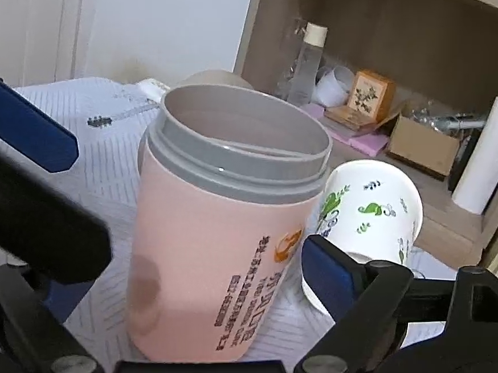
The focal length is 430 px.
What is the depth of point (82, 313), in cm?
18.8
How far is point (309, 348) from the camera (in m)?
0.194
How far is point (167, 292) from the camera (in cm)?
14.4
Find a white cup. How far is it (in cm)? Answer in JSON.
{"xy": [372, 214], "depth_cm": 21.2}
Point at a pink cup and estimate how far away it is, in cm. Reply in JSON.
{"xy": [232, 160], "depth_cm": 11.4}
